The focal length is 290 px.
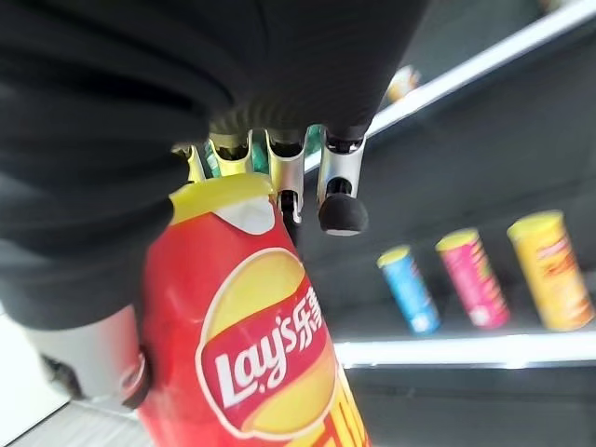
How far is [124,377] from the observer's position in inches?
2.81

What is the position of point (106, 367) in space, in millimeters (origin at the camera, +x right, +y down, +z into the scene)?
(-39, 28, 66)

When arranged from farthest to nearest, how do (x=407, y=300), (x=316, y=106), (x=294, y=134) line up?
(x=407, y=300) > (x=294, y=134) > (x=316, y=106)

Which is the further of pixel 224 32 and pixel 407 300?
pixel 407 300

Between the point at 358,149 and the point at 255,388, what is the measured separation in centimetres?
10.0

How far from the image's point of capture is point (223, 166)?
13.5 centimetres

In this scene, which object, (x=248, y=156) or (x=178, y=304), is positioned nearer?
(x=178, y=304)

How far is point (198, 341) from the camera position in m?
0.08

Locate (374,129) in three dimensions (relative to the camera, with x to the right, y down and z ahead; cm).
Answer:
(20.7, -24.9, 67.5)

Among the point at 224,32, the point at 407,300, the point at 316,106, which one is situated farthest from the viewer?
the point at 407,300

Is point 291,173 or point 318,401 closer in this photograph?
point 318,401

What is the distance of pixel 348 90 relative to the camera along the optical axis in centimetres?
7.4

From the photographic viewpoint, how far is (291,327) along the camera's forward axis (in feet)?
0.30

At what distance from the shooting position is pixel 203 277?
0.08 m

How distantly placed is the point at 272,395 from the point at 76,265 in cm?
6.3

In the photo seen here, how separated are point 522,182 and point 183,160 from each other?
784 millimetres

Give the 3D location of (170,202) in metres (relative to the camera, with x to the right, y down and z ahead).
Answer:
(-0.025, -0.008, 0.066)

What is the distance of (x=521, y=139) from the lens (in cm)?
60.4

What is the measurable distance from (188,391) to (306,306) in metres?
0.04

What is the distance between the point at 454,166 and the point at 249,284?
74.0 centimetres

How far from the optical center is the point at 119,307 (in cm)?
6.3

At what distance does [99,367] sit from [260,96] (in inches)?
2.77

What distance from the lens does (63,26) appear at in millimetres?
36
